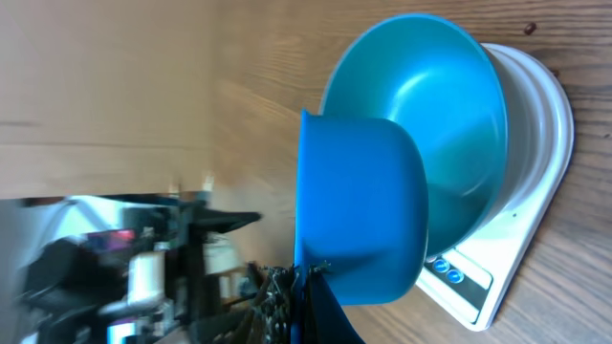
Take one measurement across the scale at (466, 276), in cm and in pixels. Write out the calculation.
True size ≈ 21.2 cm
Opposite edges: (464, 325), (537, 61)
Size in the image = √((537 - 464)² + (325 - 61)²) = 274 px
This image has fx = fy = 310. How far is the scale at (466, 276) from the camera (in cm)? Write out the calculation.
Depth = focal length × true size / size in the image = 310 × 21.2 / 274 = 24.0 cm
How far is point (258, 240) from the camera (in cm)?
68.5
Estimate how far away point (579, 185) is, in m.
0.204
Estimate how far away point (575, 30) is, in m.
0.204
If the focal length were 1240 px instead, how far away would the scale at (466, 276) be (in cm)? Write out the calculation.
Depth = focal length × true size / size in the image = 1240 × 21.2 / 274 = 95.9 cm
